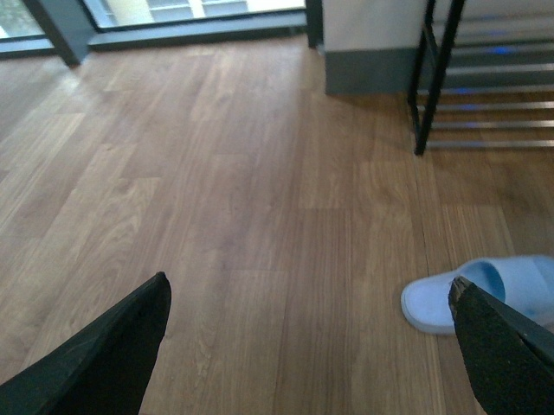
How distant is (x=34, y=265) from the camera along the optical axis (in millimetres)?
695

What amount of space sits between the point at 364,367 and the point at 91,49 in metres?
1.463

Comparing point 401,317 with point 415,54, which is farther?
point 415,54

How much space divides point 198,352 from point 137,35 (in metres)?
1.233

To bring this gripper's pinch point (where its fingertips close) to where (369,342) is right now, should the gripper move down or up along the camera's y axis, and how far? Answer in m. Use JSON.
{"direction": "down", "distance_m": 0.170}

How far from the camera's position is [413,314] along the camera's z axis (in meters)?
0.503

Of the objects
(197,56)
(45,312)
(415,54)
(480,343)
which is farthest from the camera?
(197,56)

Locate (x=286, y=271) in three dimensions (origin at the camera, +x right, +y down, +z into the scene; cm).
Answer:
(1.8, 10.3, 59.5)

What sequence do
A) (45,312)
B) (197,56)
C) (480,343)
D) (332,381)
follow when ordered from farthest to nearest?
(197,56) → (45,312) → (332,381) → (480,343)

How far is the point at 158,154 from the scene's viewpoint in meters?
0.846

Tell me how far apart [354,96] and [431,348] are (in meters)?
0.601

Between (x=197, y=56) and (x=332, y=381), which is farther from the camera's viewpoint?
(x=197, y=56)

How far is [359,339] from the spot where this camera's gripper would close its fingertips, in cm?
45.4

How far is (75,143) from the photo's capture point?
37.19 inches

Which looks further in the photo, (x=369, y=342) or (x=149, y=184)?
(x=149, y=184)

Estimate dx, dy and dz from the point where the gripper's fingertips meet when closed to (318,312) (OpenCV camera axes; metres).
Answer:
(0.058, 0.136, 0.441)

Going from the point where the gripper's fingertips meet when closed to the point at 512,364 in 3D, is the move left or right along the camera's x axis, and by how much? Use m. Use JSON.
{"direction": "right", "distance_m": 0.042}

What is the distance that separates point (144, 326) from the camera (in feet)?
0.271

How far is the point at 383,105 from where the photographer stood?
0.810 metres

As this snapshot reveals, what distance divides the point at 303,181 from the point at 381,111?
265 mm

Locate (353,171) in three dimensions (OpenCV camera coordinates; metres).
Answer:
(0.157, -0.083, 0.705)

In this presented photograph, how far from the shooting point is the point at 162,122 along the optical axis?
0.925 metres

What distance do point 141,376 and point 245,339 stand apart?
1.569 ft

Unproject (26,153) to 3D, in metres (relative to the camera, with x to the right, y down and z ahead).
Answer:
(-0.705, -0.166, 0.963)

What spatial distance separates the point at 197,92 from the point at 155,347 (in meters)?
0.993

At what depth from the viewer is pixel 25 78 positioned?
128.8 centimetres

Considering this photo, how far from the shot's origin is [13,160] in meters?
0.954
